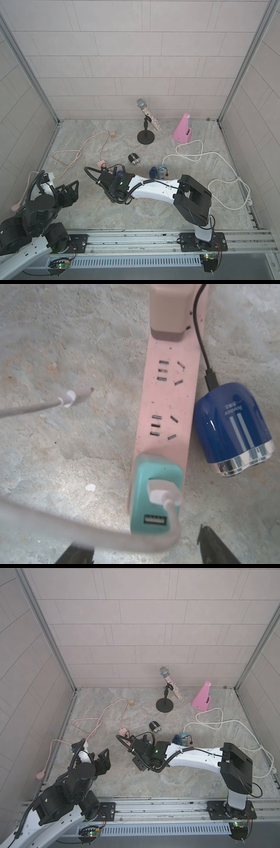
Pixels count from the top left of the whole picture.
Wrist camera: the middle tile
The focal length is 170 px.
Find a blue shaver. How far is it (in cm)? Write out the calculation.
Pixel: (231, 428)
Edge pixels: (199, 441), (261, 414)
Size in pixels = √((261 - 199)² + (441 - 414)²) = 68 px
Physical size ≈ 5.6 cm
Depth = focal length × physical size / size in pixels = 170 × 5.6 / 68 = 14.0 cm
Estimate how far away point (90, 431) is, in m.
0.163
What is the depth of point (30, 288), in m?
0.163
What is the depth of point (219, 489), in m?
0.168
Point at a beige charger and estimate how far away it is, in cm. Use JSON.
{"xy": [171, 304], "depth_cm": 11.6}
